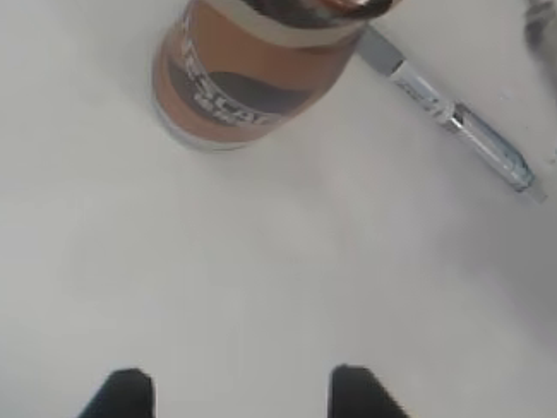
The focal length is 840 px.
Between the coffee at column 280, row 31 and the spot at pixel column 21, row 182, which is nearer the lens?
The coffee at column 280, row 31
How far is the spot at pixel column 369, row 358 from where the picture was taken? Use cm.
36.6 centimetres
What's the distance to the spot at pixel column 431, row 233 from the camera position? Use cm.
38.7 centimetres
